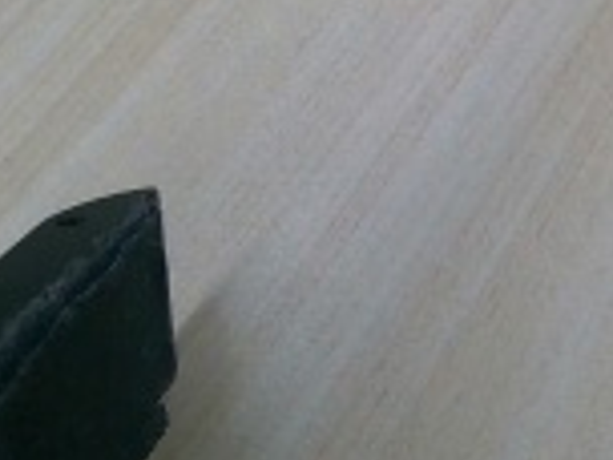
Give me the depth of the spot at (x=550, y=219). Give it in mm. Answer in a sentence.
The z-distance from the camera to the spot at (x=550, y=219) is 109 millimeters.
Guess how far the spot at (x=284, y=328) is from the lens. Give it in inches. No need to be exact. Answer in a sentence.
From where the picture was taken, the spot at (x=284, y=328) is about 4 inches away.
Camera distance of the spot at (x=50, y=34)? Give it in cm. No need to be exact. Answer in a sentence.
From the viewpoint of this photo, the spot at (x=50, y=34) is 13 centimeters away.
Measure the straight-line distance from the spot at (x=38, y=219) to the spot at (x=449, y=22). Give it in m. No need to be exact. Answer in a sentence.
The spot at (x=38, y=219) and the spot at (x=449, y=22) sit about 0.06 meters from each other.
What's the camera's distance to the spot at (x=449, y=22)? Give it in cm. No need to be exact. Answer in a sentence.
The distance between the lens and the spot at (x=449, y=22) is 12 centimeters.
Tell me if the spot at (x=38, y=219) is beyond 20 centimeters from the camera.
Nope
